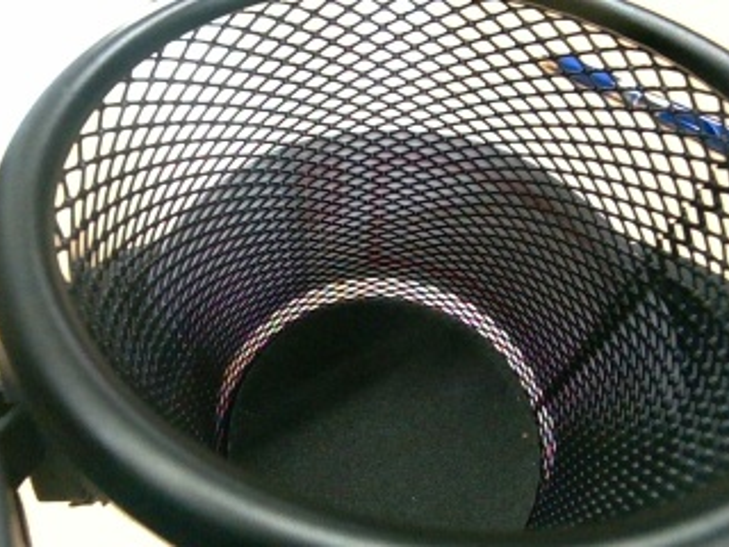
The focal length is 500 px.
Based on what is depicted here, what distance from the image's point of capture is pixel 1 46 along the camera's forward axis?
0.352m

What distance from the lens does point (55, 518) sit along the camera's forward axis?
0.534 ft

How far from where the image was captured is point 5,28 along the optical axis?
0.369 m

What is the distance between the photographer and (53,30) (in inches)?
14.51
